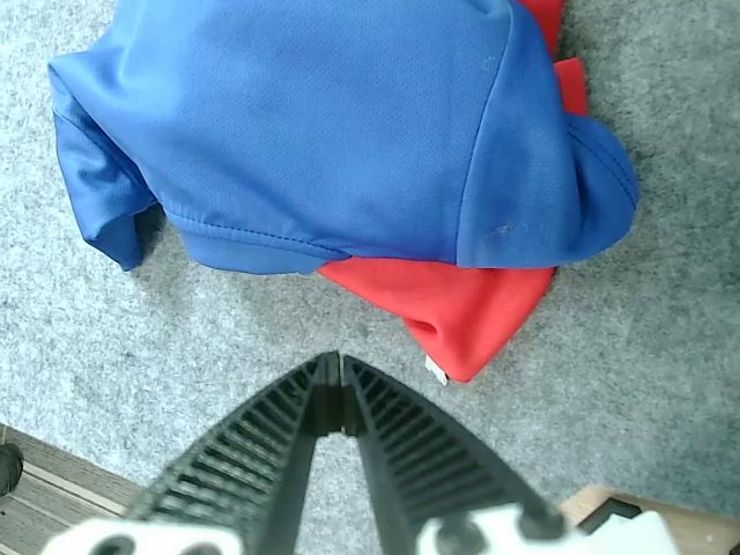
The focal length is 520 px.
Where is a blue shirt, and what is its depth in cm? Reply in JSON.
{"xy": [337, 128], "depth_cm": 19.8}
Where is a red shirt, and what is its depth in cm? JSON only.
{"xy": [463, 308], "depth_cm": 23.5}
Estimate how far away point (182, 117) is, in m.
0.21
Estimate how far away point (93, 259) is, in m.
0.34
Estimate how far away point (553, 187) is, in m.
0.20
